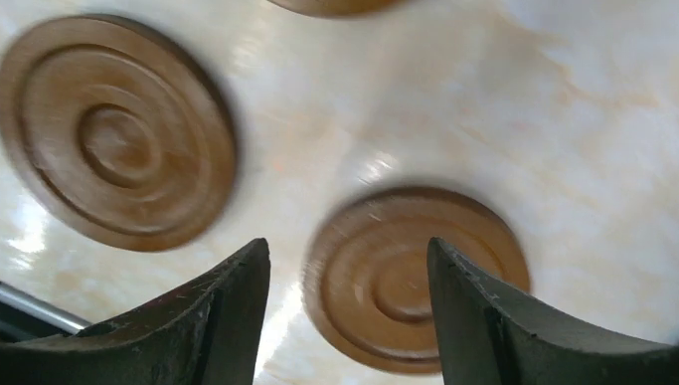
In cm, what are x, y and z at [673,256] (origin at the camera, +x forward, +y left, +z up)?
(18.6, -15.2, -2.9)

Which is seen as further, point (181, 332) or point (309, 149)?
point (309, 149)

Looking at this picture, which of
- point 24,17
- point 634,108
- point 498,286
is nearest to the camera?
point 498,286

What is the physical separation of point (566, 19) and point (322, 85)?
0.095 m

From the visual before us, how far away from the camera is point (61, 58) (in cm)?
17.8

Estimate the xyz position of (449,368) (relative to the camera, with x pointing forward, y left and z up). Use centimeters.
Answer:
(11.3, -2.9, -4.7)

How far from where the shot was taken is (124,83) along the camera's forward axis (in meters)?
0.180

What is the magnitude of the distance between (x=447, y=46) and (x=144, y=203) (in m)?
0.153

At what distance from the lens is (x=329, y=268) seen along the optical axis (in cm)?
21.1

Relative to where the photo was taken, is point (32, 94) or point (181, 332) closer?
point (181, 332)

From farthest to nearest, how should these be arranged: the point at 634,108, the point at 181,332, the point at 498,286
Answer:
the point at 634,108
the point at 498,286
the point at 181,332

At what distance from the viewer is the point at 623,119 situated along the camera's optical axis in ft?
0.536

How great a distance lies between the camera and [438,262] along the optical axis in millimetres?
127

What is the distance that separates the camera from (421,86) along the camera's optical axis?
170 mm

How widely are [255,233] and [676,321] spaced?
0.697ft

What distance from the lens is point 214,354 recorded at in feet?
0.298

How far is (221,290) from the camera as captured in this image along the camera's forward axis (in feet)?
0.321

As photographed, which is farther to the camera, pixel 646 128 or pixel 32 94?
pixel 32 94

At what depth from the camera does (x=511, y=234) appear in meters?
0.193

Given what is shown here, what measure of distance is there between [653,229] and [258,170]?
17.9 centimetres

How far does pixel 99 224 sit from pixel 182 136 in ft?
0.230

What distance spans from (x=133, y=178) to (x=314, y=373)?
150 millimetres

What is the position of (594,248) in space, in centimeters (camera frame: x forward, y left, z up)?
(19.1, -11.7, -2.6)
